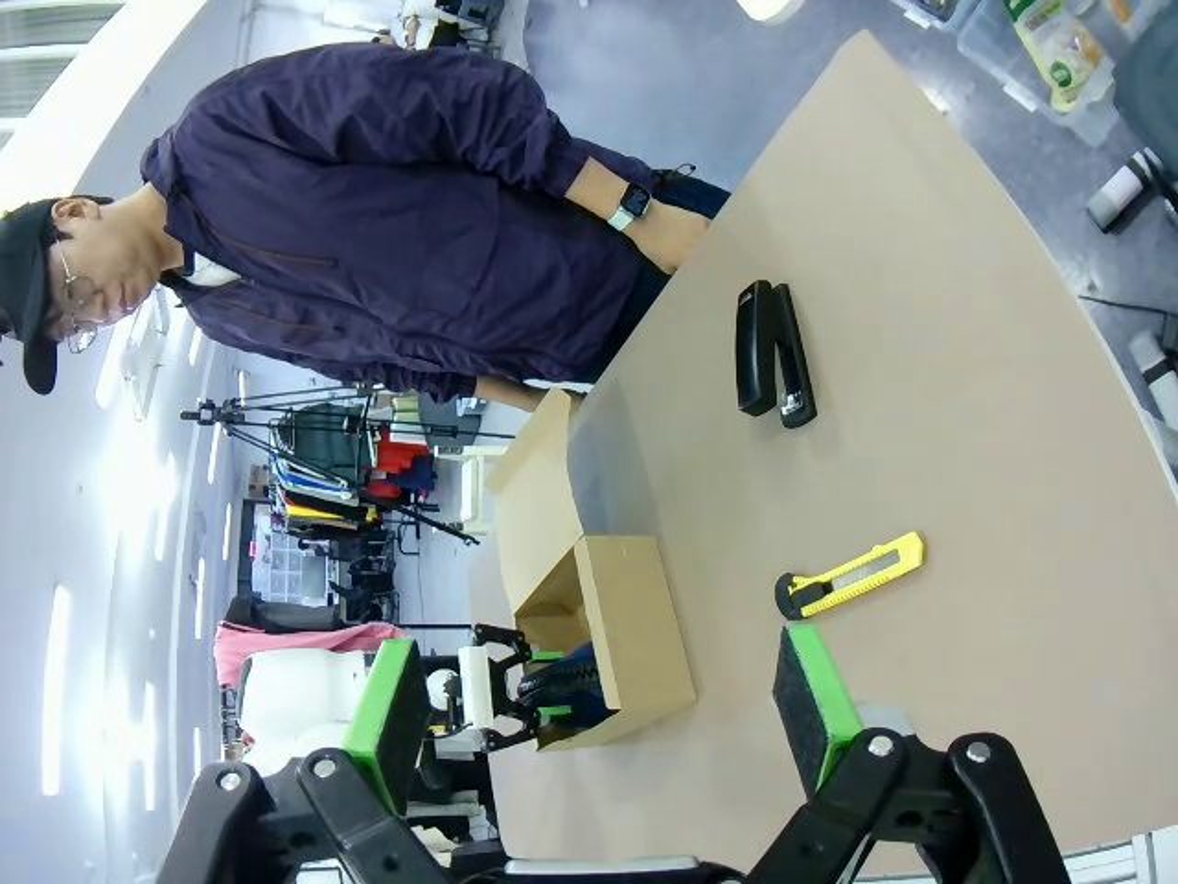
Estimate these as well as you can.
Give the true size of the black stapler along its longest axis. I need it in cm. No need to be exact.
Approximately 11 cm.
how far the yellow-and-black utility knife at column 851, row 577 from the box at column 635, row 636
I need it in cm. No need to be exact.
Approximately 25 cm.
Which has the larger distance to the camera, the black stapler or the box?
The box.
